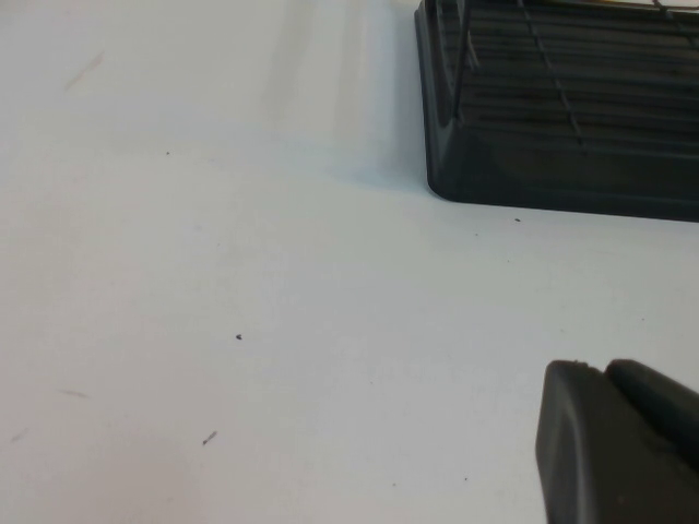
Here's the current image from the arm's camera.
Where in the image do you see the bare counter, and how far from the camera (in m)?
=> (218, 272), 0.337 m
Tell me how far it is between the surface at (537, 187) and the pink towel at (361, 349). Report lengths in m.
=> not in the image
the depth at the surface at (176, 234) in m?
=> 0.358
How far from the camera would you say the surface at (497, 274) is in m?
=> 0.339
